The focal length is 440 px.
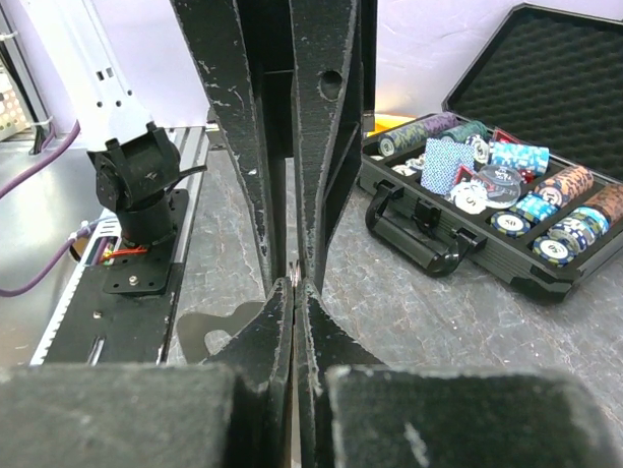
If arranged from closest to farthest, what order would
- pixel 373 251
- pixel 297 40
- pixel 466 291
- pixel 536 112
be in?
pixel 297 40 → pixel 466 291 → pixel 373 251 → pixel 536 112

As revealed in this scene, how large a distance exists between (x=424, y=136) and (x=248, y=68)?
0.53m

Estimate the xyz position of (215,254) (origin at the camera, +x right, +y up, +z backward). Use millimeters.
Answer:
(-118, -26, -539)

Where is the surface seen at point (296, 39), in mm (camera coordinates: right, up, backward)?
(-5, 61, -138)

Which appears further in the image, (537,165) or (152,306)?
(537,165)

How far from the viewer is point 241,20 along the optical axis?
140 mm

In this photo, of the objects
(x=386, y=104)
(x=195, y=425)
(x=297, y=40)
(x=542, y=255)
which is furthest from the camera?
(x=386, y=104)

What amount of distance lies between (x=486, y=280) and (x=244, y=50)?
434 millimetres

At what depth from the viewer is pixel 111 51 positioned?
1.384 ft

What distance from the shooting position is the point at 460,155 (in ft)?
1.88

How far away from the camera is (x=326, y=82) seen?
0.14 meters

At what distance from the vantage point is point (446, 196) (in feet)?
1.78

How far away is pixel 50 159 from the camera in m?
0.45

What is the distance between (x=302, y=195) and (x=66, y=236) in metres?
0.52

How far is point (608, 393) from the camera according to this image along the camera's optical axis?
0.39m

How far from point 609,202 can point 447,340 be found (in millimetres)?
248

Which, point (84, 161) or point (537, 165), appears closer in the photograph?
point (537, 165)

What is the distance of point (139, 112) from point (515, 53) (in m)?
0.57

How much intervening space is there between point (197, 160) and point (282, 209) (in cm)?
58.1

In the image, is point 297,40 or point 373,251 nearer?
point 297,40

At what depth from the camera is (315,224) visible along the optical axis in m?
0.16

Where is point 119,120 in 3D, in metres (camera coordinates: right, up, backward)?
(-0.192, 0.113, -0.433)

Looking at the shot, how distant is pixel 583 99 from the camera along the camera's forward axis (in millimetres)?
614
